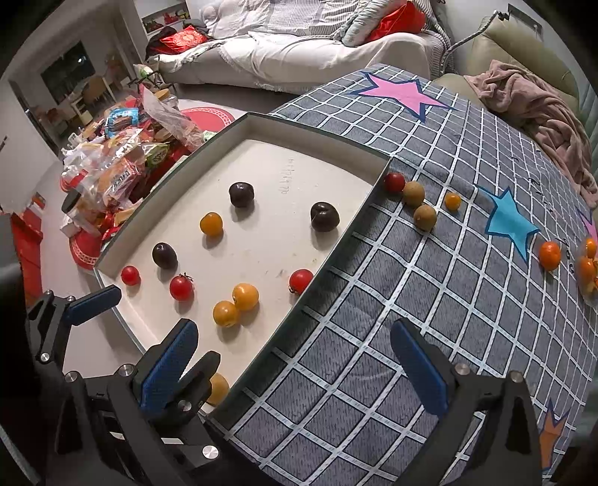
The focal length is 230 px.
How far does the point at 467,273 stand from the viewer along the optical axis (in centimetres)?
18.4

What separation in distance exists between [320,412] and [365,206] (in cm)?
18.8

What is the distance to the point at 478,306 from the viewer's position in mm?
168

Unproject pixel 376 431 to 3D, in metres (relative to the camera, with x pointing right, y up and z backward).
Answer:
(0.068, -0.143, -0.137)

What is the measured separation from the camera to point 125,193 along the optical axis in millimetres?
456

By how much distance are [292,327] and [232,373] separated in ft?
0.214

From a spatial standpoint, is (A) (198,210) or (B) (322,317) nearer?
(B) (322,317)

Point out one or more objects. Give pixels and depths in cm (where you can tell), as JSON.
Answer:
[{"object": "pink blanket", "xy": [542, 112]}, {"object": "red tomato", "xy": [394, 182], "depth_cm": 22.3}, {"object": "checked cloth", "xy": [429, 299], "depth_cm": 18.0}, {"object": "orange", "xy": [549, 255]}, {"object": "tray", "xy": [336, 239]}]

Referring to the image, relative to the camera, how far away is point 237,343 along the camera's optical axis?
0.592 ft

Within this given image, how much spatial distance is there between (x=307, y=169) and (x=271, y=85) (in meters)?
1.258

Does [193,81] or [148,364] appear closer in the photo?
[148,364]

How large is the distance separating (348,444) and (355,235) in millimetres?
191

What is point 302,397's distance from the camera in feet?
0.516

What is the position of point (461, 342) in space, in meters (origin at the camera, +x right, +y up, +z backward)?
(0.154, -0.079, -0.157)

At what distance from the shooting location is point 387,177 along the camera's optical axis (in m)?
0.227

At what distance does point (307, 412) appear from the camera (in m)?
0.151

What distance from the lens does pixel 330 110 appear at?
1.058 feet

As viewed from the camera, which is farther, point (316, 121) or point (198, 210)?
point (316, 121)
